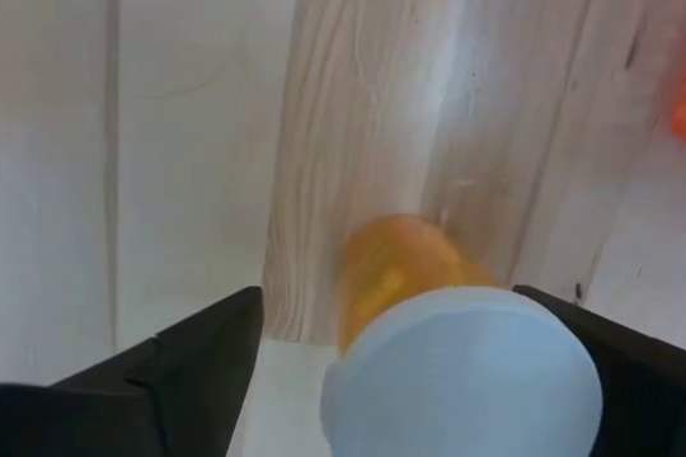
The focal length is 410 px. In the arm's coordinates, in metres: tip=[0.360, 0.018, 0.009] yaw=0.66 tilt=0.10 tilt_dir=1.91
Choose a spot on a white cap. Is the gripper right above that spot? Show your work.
White cap: pixel (464, 378)
Going straight down, the gripper lands at: (388, 300)
Offset right in the image ≈ 0.005 m
Offset up in the image ≈ 0.009 m, ignoring height (the point only appears below the landing spot because of the viewpoint)
Image right, in the arm's axes = (cos(yaw), sin(yaw)) = (cos(0.66), sin(0.66)) = (0.790, 0.613)
Image up, in the arm's axes = (-sin(yaw), cos(yaw)) = (-0.613, 0.790)
Move = offset right * image right + offset up * image up = 0.005 * (0.790, 0.613) + 0.009 * (-0.613, 0.790) = (-0.002, 0.010) m
Goal = tip + move = (0.360, 0.018) + (-0.002, 0.010) = (0.358, 0.028) m
Length of the move = sqrt((-0.002)^2 + 0.010^2) = 0.010 m
Lined up (within 0.02 m)? 0.010 < 0.02, so yes
